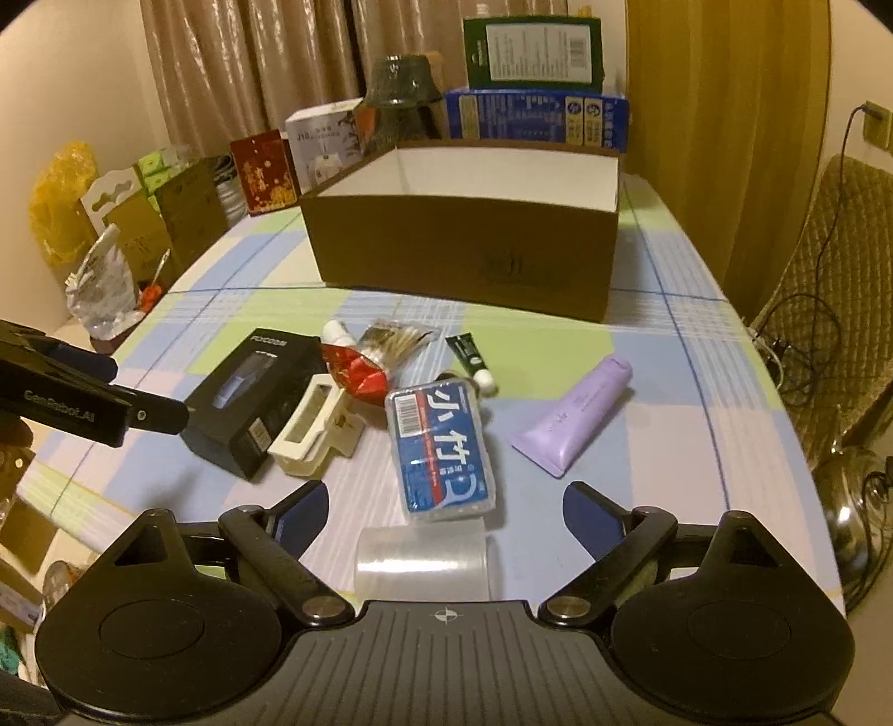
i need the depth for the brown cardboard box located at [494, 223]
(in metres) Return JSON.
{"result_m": 0.35}

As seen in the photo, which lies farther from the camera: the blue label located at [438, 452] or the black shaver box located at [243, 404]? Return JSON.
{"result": "black shaver box"}

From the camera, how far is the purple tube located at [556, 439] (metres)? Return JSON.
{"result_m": 0.28}

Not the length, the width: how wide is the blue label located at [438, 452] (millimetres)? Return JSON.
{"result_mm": 48}

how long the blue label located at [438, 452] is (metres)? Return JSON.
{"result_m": 0.07}

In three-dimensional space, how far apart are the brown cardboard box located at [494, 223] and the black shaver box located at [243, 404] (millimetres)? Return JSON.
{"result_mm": 262}

